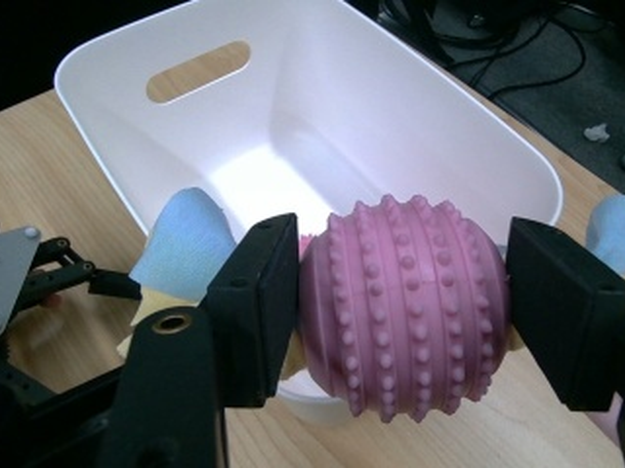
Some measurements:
I need the width of the smaller pink spiky ball. Measure in centimetres. No need to be exact.
Answer:
Roughly 5 cm.
What's the camera's distance to the smaller pink spiky ball, in centimetres? No need to be exact.
Answer:
Roughly 9 cm.
